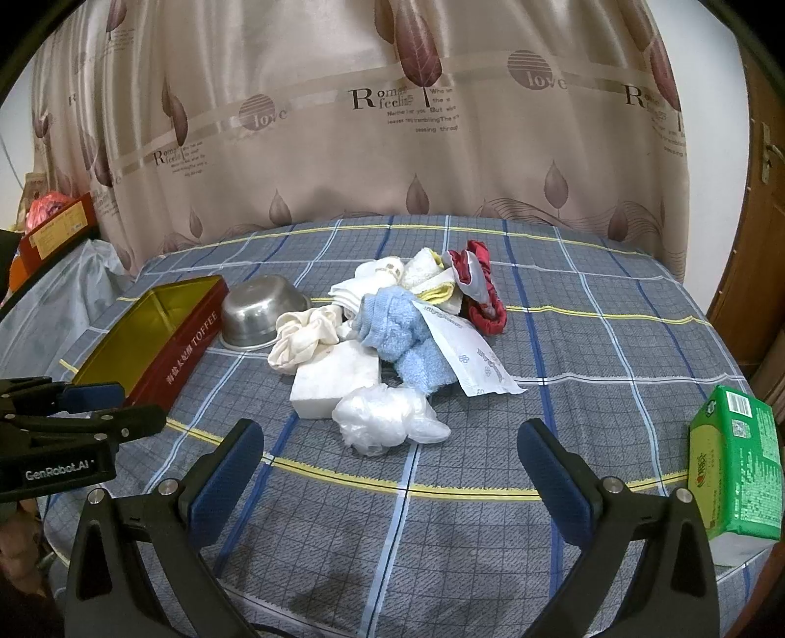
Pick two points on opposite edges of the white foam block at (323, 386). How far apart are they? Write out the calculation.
Real size ≈ 8.0 cm
Edges: (293, 407), (372, 352)
Size in pixels = sqrt((372 - 293)^2 + (407 - 352)^2) = 96 px
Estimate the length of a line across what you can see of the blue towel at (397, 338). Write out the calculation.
Real size ≈ 8.9 cm
Edges: (375, 294), (426, 394)
Size in pixels = sqrt((426 - 375)^2 + (394 - 294)^2) = 112 px
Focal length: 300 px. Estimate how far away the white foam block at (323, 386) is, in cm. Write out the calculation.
Distance from the camera = focal length * real size / size in pixels = 300 * 8.0 / 96 = 25.0 cm
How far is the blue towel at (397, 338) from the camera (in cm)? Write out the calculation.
Distance from the camera = focal length * real size / size in pixels = 300 * 8.9 / 112 = 23.8 cm
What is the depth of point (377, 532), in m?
0.16
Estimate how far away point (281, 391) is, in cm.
26.3
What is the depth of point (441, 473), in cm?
19.0
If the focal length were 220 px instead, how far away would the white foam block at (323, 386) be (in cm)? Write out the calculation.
Distance from the camera = focal length * real size / size in pixels = 220 * 8.0 / 96 = 18.3 cm
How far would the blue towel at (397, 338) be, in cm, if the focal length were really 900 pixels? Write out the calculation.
Distance from the camera = focal length * real size / size in pixels = 900 * 8.9 / 112 = 71.5 cm
